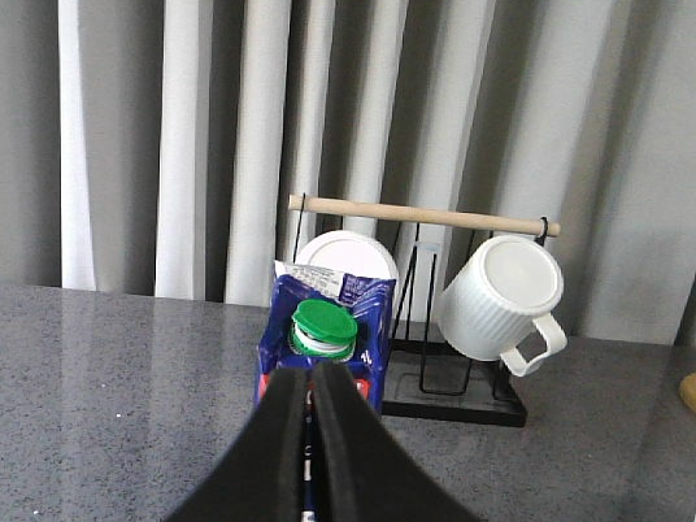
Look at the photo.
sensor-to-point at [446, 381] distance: 62.8 cm.
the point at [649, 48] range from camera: 67.8 cm.
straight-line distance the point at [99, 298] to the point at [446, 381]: 39.4 cm.
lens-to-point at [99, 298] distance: 71.8 cm.
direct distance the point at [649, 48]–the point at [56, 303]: 68.4 cm.
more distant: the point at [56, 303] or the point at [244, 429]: The point at [56, 303].
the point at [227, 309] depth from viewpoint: 73.3 cm.
